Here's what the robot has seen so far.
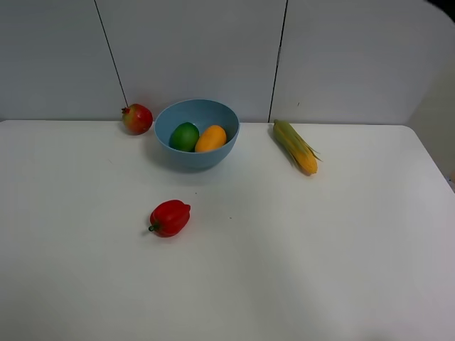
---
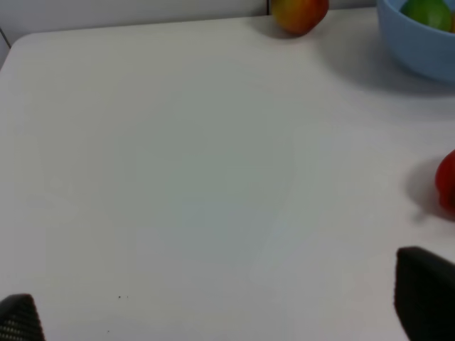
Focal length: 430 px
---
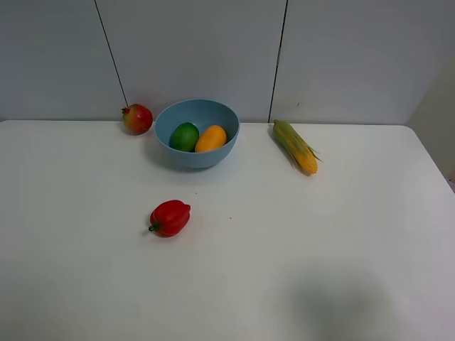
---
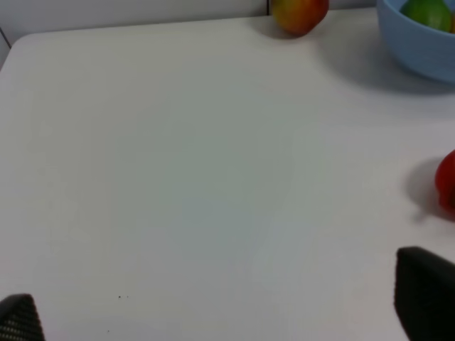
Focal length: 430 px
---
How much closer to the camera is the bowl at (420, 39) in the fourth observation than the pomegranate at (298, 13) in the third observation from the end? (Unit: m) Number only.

0.095

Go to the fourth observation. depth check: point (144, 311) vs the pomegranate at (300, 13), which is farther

pomegranate at (300, 13)

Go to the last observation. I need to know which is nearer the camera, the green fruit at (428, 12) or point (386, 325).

point (386, 325)

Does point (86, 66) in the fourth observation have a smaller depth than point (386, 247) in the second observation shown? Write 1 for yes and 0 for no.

0

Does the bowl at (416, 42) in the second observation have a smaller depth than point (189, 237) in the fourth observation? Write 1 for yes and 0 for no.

0

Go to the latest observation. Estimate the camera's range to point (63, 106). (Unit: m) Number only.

0.522

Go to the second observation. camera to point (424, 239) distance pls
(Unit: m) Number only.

0.376

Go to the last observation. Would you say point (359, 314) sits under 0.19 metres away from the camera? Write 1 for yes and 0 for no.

0

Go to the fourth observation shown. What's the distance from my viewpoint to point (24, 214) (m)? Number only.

0.419

